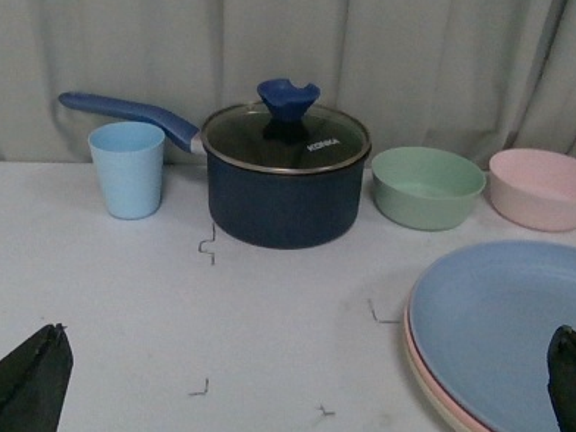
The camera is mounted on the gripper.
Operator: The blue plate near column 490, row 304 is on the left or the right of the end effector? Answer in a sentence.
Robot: From the hand's current position, the blue plate near column 490, row 304 is to the right.
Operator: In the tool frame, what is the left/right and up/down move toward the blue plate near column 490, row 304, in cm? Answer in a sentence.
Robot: To line the gripper up with the blue plate near column 490, row 304 in its own frame, it should move 19.8cm right and 24.6cm down.
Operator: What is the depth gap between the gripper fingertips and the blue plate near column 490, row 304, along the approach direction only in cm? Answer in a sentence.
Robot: The axial distance from the jaws to the blue plate near column 490, row 304 is 30.5cm.
